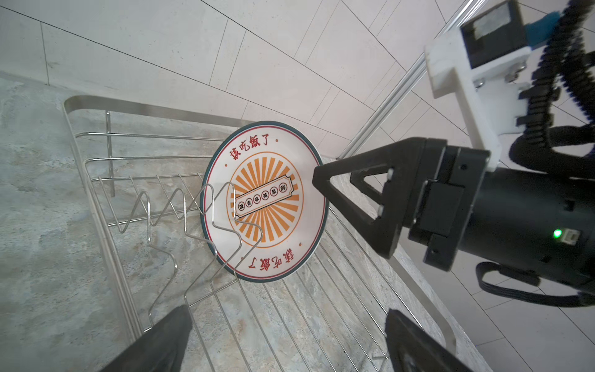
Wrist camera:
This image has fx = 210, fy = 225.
After a 10 centimeters push forward along its pointing axis, is the end effector still shy of the red-character plate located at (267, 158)? Write 1 for yes and 0 for no. Answer: 1
my fingertips and the dish rack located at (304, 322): how far apart in cm? No need to be exact. Answer: That's about 23 centimeters.
By how much, and which way, is the red-character plate off to the side of the gripper in cm? No need to be exact. Answer: From here, 2 centimeters to the left.
